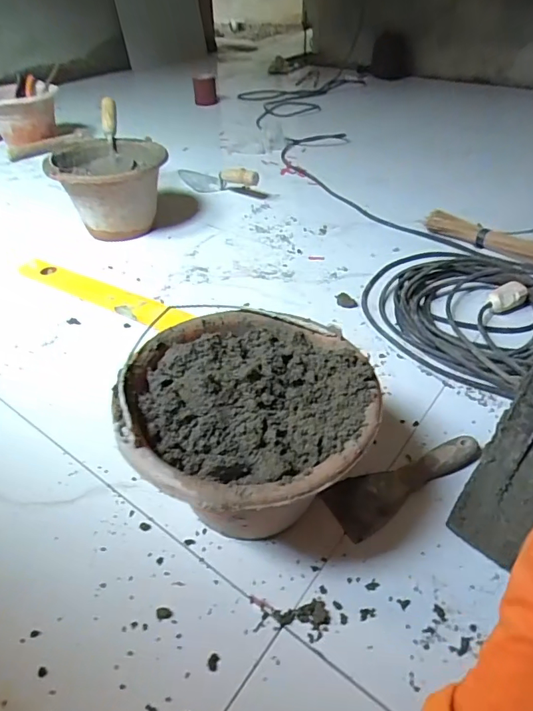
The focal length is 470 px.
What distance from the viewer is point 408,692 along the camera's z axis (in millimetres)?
403

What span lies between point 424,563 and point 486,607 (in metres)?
0.065

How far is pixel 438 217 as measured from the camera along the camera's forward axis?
1052 millimetres

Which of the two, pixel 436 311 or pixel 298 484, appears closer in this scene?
pixel 298 484

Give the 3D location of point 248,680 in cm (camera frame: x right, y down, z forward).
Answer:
(-1.6, 28.7, 41.6)

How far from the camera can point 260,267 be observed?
98.1 cm

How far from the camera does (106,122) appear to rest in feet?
3.731

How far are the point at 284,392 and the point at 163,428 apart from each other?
122mm

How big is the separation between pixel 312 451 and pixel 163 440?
140 mm

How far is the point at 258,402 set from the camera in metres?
0.446

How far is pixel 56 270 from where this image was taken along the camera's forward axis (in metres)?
0.970

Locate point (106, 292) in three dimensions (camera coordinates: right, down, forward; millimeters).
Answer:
(-304, -120, 895)

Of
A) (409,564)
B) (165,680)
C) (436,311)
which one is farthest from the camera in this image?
(436,311)

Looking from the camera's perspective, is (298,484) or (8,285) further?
(8,285)

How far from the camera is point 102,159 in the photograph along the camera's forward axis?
3.698 ft

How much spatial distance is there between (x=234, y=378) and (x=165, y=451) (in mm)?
96

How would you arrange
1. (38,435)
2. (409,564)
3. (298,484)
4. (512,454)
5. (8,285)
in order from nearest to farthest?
(298,484)
(409,564)
(512,454)
(38,435)
(8,285)

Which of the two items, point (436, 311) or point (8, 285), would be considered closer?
point (436, 311)

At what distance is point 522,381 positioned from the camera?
2.163 feet

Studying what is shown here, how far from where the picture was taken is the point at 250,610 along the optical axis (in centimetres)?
45.9

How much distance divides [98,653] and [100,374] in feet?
1.333

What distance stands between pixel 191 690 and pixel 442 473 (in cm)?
34.9

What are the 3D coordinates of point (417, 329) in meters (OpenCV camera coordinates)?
(0.242, -0.041, 0.754)
